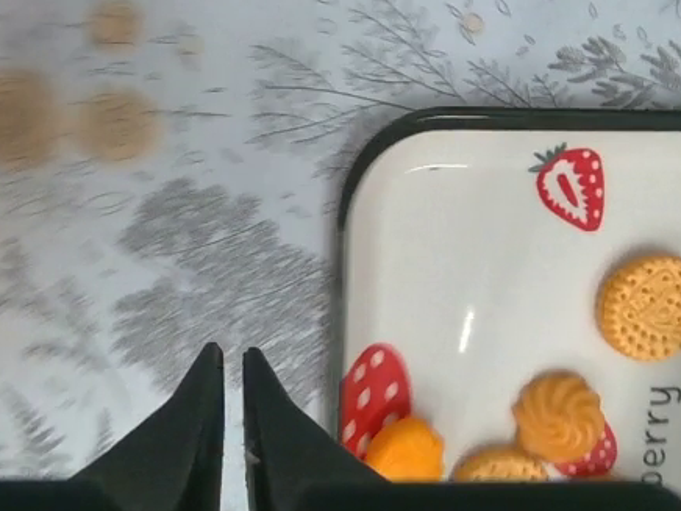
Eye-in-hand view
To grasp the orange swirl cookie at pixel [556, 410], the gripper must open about 3.7 cm.
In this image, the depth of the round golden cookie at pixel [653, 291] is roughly 29.1 cm.
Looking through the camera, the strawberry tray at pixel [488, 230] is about 29.1 cm away.
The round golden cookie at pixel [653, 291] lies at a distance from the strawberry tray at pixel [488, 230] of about 7.8 cm.
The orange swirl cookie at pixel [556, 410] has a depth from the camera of 29.8 cm.
